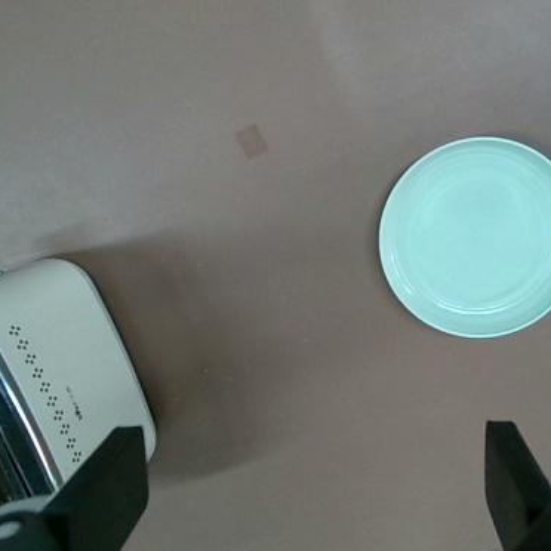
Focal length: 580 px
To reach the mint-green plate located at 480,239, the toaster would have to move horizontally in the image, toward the right.
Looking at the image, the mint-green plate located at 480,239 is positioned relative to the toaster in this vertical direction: up.
